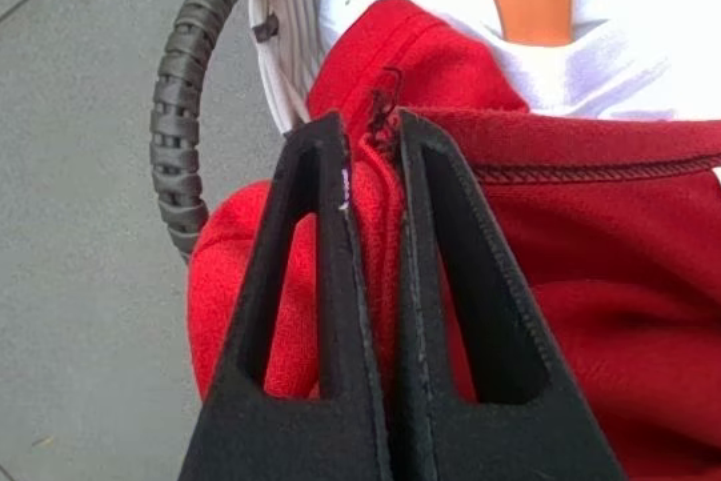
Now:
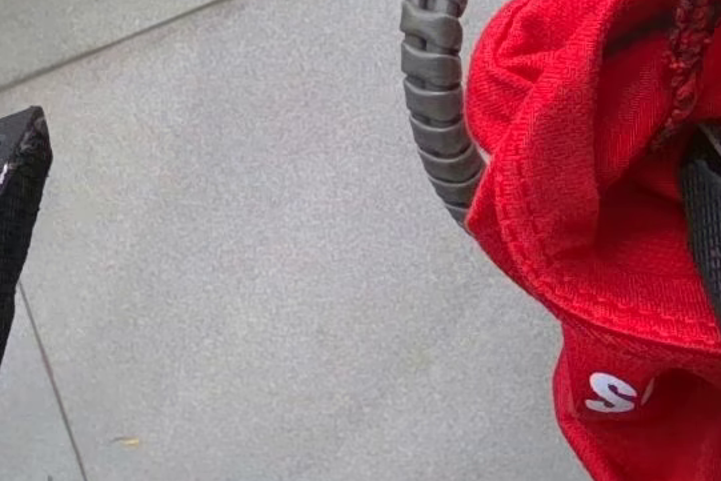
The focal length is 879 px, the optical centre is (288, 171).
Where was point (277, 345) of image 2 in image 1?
[143, 317]
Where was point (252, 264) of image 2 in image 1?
[95, 258]
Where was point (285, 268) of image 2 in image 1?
[126, 252]
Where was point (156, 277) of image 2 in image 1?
[13, 299]
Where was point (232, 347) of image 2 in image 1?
[105, 332]
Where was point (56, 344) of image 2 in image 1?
out of view
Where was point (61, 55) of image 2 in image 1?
out of view
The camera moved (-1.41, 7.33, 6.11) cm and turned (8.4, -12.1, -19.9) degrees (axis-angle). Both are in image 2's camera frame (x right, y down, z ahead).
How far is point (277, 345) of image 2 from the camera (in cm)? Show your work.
Match in image 1: (143, 317)
Lens distortion: small
With the camera's turn undone = (143, 317) rotated by (-8.4, 12.1, 19.9) degrees = (261, 420)
Disparity in y = 420 - 345 = 75 px
Pixels from centre = 420 - 171 = 249 px
Depth = (focal length * move down - pixels from centre * move ahead) / disparity = (879 * 7.33 - 249 * 6.11) / 75 = (6443.07 - 1521.39) / 75 = 4921.68 / 75 = 65.6 cm
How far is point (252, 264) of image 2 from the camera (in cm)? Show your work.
Match in image 1: (95, 258)
Lens distortion: small
With the camera's turn undone = (95, 258) rotated by (-8.4, 12.1, 19.9) degrees = (238, 345)
Disparity in y = 345 - 264 = 81 px
Pixels from centre = 345 - 171 = 174 px
Depth = (focal length * move down - pixels from centre * move ahead) / disparity = (879 * 7.33 - 174 * 6.11) / 81 = (6443.07 - 1063.14) / 81 = 5379.93 / 81 = 66.4 cm
